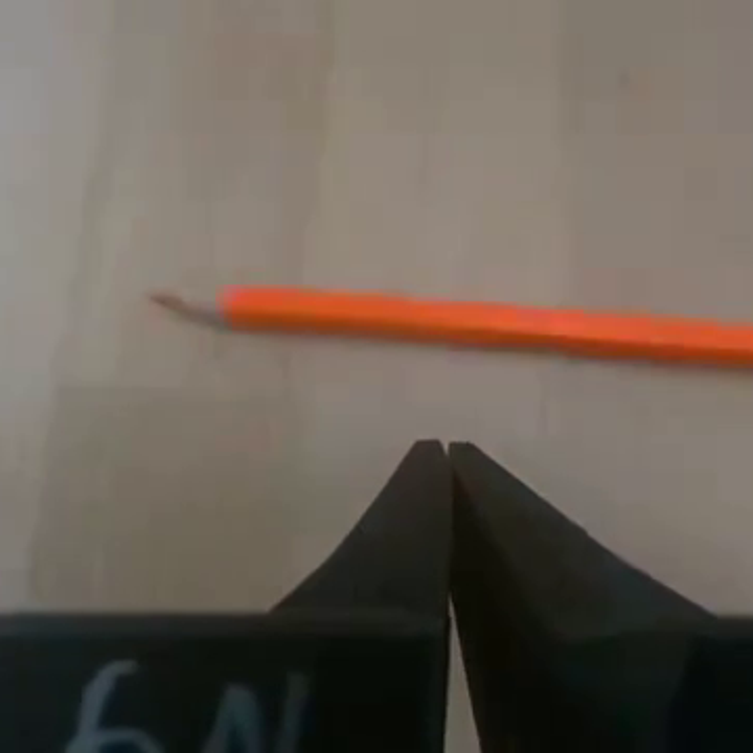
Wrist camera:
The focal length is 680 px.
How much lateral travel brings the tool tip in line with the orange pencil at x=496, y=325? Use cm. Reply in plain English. The sideways correction needed to align the end effector with the orange pencil at x=496, y=325 is 1.0cm right.
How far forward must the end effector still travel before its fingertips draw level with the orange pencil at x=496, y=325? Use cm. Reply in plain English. The orange pencil at x=496, y=325 lies ahead of the gripper tips, along the gripper axis, by 2.3cm.
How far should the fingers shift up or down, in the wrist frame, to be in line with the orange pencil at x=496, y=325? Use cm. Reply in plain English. In the gripper's frame, the orange pencil at x=496, y=325 sits relative to its pointing line, up or down, at 2.1cm up.
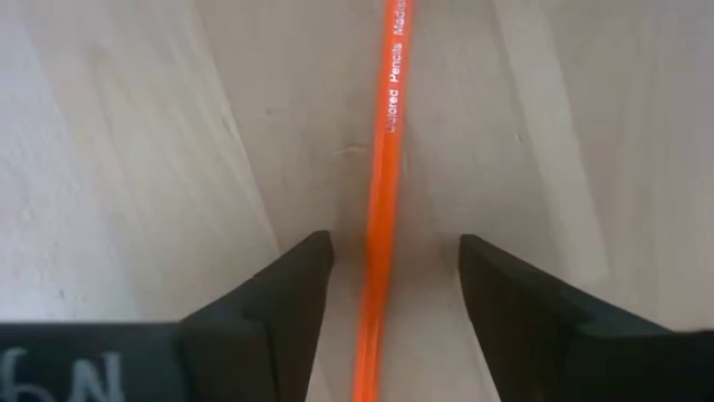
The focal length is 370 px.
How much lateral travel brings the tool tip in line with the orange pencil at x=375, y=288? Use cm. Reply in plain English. The sideways correction needed to align the end effector with the orange pencil at x=375, y=288 is 0.5cm left.
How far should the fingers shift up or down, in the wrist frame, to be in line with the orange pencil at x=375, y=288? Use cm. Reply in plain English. In the gripper's frame, the orange pencil at x=375, y=288 sits relative to its pointing line, up or down, at 0.3cm down.
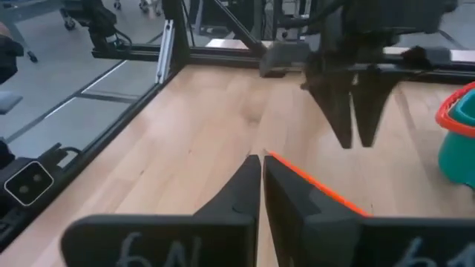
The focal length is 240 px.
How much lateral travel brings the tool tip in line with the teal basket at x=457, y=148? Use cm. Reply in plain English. The sideways correction needed to align the end effector with the teal basket at x=457, y=148 is 25.1cm right.
